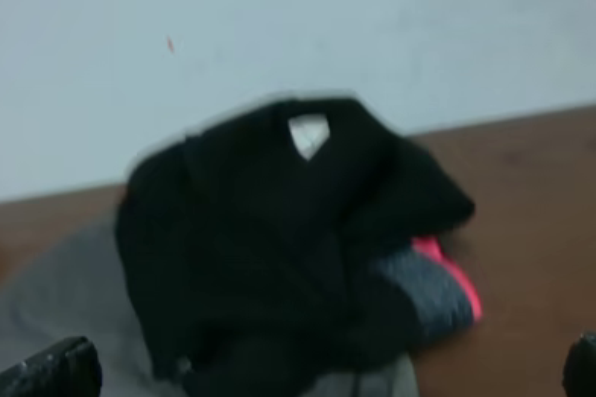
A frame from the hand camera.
So the gripper opens to 170 mm. Is the smaller black garment at pixel (259,225) narrow enough for it?
Answer: No.
Camera directions only: what left/right, up/down and forward/back move takes the smaller black garment at pixel (259,225) to the fabric at pixel (63,300)? (in millimeters)
Answer: left by 137, down by 53, forward by 38
